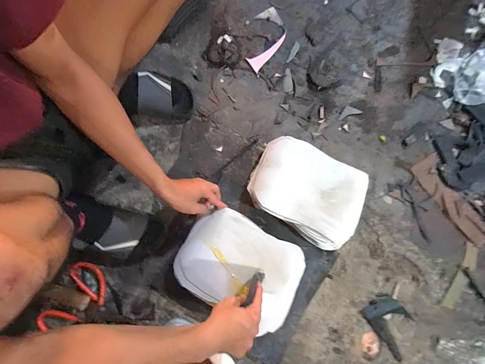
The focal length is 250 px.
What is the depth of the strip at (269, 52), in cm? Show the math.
Edge pixels: (246, 60), (286, 32)
Actual span: about 14.5 cm
Apparent span = sqrt((286 - 246)^2 + (60 - 32)^2) = 49 px
Depth = focal length * actual span / apparent span = 250 * 14.5 / 49 = 74.0 cm
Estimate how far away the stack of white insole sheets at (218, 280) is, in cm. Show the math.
Edge pixels: (186, 238), (293, 302)
Actual span: about 27.6 cm
Apparent span = sqrt((293 - 186)^2 + (302 - 238)^2) = 125 px
Depth = focal length * actual span / apparent span = 250 * 27.6 / 125 = 55.2 cm
